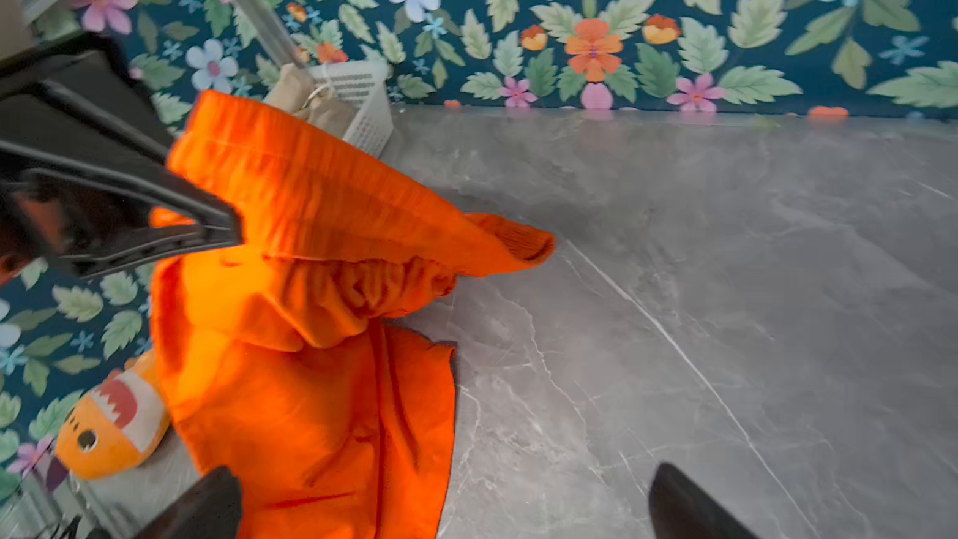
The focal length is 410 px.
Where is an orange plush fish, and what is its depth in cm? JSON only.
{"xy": [116, 424], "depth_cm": 50.4}
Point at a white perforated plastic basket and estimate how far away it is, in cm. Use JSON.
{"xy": [357, 80], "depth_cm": 69.3}
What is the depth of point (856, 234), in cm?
37.7
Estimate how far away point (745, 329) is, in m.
0.37
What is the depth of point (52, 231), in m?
0.15
